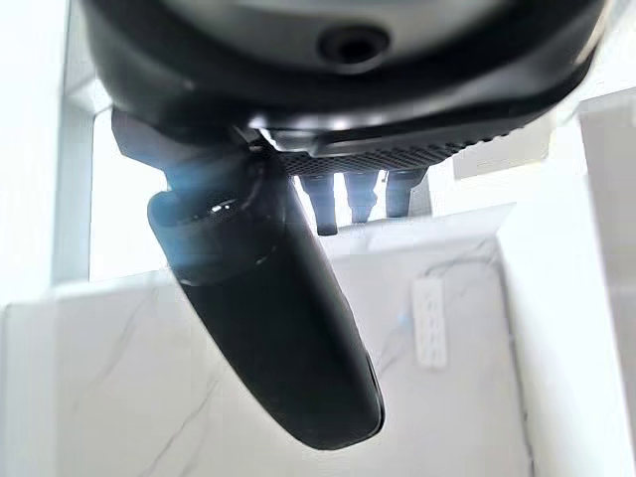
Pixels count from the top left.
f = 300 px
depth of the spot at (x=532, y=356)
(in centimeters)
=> 51.0 centimeters
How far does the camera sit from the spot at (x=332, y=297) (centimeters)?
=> 7.3 centimeters
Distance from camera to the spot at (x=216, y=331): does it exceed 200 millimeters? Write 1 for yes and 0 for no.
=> 0
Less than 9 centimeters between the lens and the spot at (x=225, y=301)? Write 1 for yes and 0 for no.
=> 1
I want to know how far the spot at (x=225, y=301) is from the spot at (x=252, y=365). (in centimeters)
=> 1.9 centimeters
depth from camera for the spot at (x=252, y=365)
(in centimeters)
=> 7.1 centimeters
